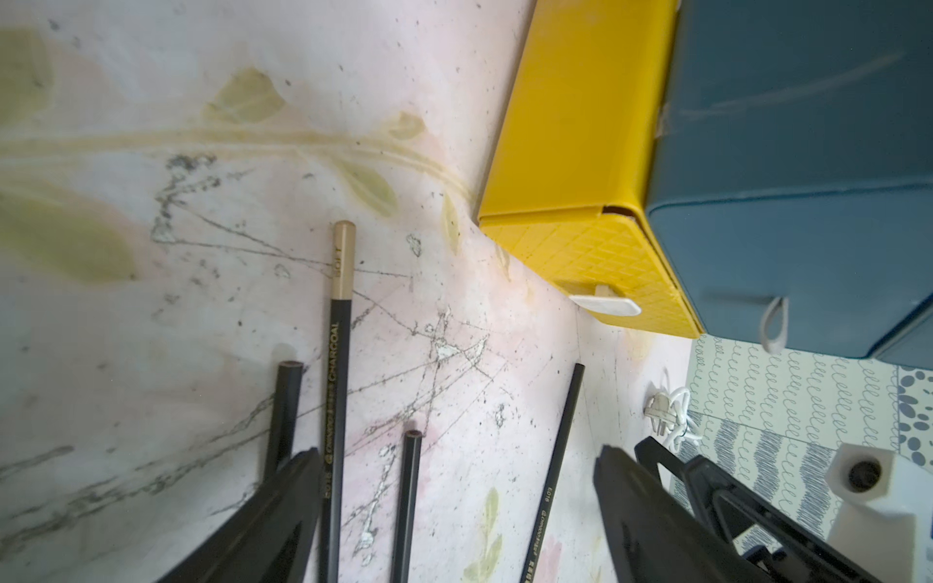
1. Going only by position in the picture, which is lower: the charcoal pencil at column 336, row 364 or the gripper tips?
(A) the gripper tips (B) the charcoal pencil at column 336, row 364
A
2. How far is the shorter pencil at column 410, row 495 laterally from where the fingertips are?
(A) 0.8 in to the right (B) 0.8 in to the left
B
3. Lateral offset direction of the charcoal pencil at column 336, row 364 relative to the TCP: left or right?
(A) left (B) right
A
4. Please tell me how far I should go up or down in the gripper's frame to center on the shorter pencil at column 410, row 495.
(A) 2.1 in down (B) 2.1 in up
A
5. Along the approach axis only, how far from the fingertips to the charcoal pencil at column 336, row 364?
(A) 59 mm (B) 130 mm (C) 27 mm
C
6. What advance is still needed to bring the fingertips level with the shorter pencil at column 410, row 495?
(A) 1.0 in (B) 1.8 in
A
